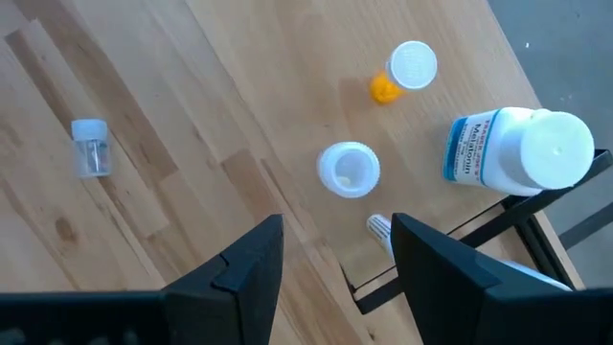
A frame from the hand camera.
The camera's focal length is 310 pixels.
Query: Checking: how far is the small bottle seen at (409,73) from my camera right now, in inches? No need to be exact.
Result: 7 inches
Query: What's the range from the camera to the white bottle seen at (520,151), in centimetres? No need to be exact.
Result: 15 centimetres
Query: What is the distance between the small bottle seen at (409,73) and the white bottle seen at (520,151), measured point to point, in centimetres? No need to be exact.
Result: 7 centimetres
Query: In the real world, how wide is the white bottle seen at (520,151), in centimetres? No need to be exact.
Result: 5 centimetres
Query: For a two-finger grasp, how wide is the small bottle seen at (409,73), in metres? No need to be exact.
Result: 0.02 metres
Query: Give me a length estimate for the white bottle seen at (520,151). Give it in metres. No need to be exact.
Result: 0.08 metres
